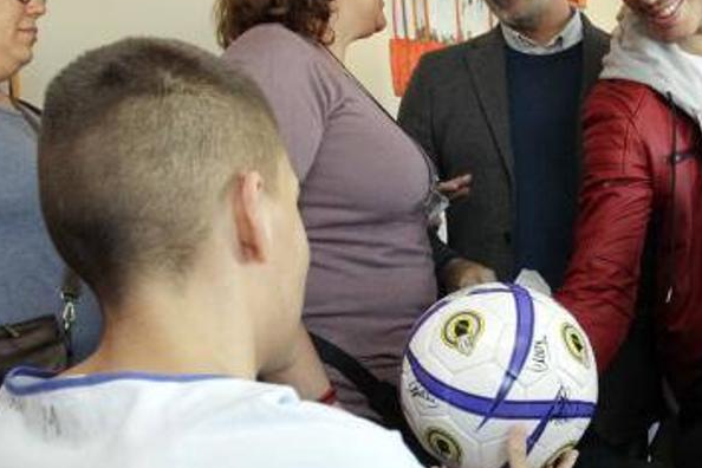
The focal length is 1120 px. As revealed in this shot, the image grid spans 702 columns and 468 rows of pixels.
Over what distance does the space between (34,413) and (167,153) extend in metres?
0.22

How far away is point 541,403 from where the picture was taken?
1455 mm

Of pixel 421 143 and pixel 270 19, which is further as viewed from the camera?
pixel 421 143

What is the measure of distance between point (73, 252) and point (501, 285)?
78 centimetres

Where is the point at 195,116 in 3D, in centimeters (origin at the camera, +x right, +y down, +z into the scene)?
(-12, -9, 93)

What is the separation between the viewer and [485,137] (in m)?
2.35

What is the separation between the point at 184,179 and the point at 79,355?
3.96 feet

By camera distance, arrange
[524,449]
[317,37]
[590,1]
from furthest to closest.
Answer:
1. [590,1]
2. [317,37]
3. [524,449]

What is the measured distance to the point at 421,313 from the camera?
186cm

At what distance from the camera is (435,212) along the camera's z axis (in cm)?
196

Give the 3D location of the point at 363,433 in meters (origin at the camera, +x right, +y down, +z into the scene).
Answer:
(0.01, 0.14, 0.77)

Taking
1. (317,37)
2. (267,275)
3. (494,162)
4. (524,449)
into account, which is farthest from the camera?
(494,162)

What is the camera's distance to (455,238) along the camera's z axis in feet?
7.91

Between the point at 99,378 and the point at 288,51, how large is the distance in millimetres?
1019

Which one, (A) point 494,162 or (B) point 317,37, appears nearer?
(B) point 317,37

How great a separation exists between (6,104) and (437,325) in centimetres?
105

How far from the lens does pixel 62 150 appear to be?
37.1 inches

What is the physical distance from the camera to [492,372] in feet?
4.77

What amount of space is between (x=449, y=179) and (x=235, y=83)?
4.78 feet

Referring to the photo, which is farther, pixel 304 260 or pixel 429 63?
pixel 429 63

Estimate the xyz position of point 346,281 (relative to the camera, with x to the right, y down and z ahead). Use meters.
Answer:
(0.00, 0.08, 1.79)

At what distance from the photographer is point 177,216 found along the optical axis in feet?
2.97

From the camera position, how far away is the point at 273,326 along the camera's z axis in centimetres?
95
